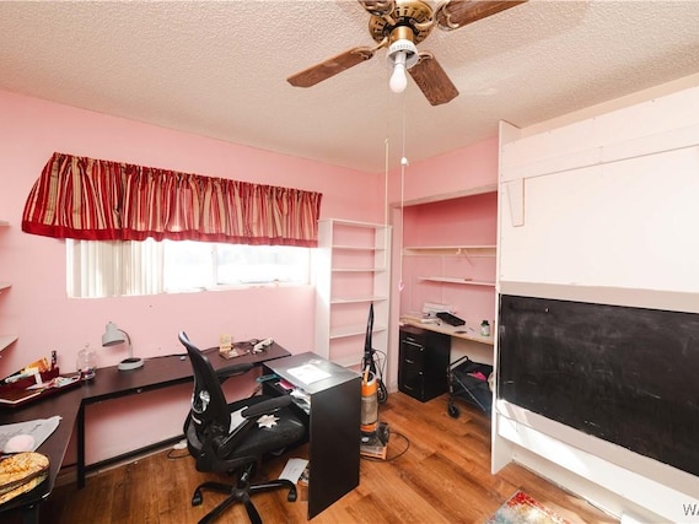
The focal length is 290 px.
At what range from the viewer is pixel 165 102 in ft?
6.67

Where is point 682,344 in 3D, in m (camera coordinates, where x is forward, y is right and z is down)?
(1.41, 1.65, 0.41)

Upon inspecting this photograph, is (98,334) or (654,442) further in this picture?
(98,334)

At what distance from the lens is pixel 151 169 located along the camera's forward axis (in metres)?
2.34

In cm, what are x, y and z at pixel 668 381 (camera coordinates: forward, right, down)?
(145, 163, 60)

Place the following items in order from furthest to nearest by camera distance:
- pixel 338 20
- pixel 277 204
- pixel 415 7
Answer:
pixel 277 204 → pixel 338 20 → pixel 415 7

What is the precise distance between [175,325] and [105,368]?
0.51 meters

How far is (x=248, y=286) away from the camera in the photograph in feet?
9.30

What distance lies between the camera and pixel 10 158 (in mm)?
1943

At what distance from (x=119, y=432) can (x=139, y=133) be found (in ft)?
7.48

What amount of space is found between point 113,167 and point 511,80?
275cm

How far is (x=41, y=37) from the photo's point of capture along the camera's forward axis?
1.46 metres

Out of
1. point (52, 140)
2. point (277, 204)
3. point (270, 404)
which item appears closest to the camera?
point (270, 404)

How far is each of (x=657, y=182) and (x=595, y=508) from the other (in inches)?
78.4

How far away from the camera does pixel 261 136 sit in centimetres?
258

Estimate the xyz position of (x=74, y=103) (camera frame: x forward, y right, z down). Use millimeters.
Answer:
(2069, -1877, -1085)

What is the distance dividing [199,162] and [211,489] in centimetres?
245

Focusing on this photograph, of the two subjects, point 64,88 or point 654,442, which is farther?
point 64,88

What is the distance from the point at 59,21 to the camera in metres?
1.35

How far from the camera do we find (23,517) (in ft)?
3.70

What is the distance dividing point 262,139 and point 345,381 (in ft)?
7.00

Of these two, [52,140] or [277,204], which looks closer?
[52,140]

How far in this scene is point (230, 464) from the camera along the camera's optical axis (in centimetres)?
159
